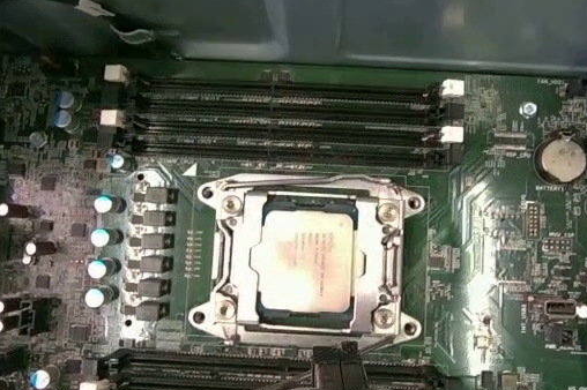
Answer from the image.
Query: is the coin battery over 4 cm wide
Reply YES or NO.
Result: NO
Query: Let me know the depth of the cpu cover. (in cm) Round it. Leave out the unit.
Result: 20
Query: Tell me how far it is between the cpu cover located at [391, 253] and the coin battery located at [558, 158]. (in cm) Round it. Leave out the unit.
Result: 9
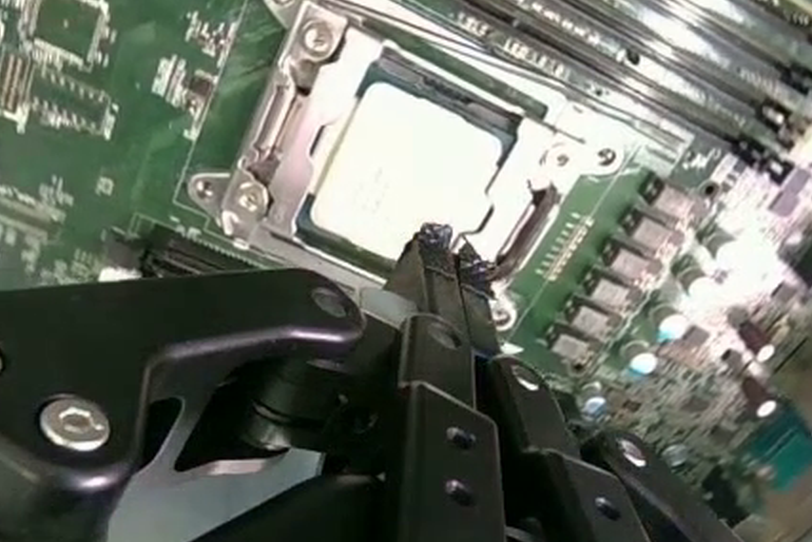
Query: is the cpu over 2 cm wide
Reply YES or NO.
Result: YES
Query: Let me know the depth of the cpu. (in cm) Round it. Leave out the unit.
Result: 20
